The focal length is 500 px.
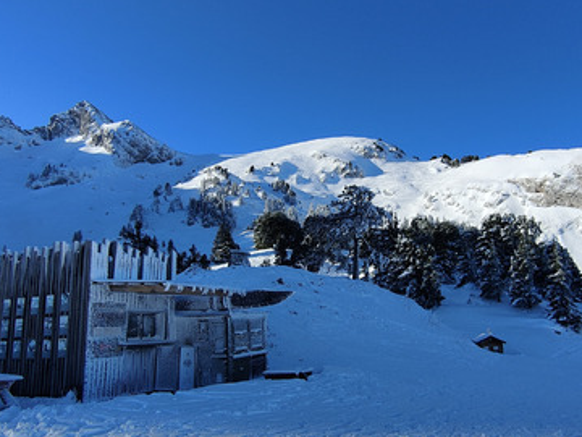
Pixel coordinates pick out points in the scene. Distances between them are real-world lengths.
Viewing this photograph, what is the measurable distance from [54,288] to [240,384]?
6.72 m

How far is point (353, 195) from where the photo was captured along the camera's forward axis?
1952 inches

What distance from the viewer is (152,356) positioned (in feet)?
57.1

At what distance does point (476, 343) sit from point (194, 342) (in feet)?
74.2

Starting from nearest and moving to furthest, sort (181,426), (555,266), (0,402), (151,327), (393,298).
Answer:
1. (181,426)
2. (0,402)
3. (151,327)
4. (393,298)
5. (555,266)

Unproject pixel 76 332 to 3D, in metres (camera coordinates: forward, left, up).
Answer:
(15.38, 6.31, -3.44)

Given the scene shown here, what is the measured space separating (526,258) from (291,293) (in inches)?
1155

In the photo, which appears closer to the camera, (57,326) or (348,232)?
(57,326)

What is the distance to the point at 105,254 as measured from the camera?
16.3 meters

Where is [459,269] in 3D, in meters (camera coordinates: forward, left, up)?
(64.50, -22.36, -6.84)

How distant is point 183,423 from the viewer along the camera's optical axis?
436 inches

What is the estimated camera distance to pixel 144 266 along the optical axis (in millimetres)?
17498

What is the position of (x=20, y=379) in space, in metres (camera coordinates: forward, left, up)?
(14.24, 7.36, -4.45)

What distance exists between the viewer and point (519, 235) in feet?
181

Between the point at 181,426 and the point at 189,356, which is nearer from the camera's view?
the point at 181,426

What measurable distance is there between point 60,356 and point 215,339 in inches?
236

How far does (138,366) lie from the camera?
16.8 metres

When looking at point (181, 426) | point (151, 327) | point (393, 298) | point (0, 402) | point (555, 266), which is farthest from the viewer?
point (555, 266)

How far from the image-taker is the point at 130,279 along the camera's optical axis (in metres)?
16.7

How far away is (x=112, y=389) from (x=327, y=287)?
22628 millimetres

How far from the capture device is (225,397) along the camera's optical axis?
580 inches

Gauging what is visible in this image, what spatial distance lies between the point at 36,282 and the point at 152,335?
402cm

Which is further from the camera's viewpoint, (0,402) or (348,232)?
(348,232)
